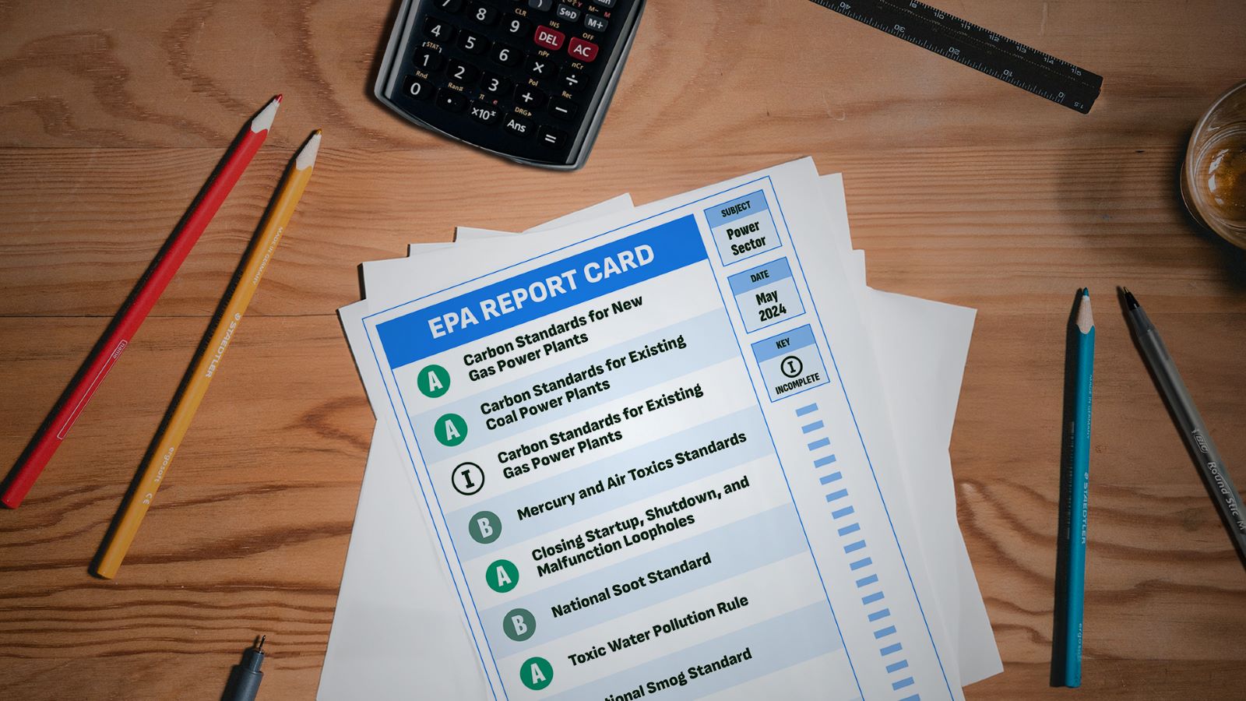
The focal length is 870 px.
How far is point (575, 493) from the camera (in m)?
0.310
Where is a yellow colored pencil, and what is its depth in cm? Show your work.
Location: (207, 358)
Edge pixels: (103, 575), (319, 134)
Size in the image = √((319 - 103)² + (575 - 134)²) = 491 px
Actual size ≈ 17.2 cm
Distance from the camera = focal length × actual size / size in the image = 870 × 17.2 / 491 = 30.5 cm
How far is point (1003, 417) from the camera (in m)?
0.318
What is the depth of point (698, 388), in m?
0.311
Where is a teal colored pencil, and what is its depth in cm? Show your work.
Location: (1079, 495)
Edge pixels: (1071, 682), (1087, 290)
Size in the image = √((1087 - 1071)² + (682 - 290)²) = 392 px
Actual size ≈ 14.1 cm
Distance from the camera = focal length × actual size / size in the image = 870 × 14.1 / 392 = 31.3 cm
